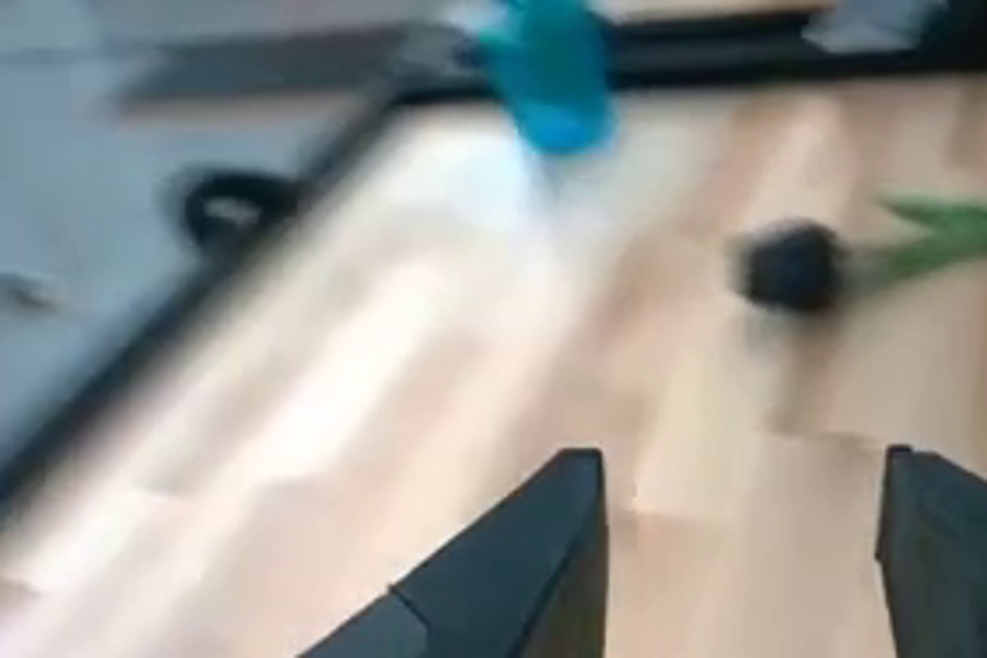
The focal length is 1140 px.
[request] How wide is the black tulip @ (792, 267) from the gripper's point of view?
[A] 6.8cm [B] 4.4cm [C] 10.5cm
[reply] [B] 4.4cm
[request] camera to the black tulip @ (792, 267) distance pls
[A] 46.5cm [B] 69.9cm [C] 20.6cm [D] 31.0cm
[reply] [A] 46.5cm
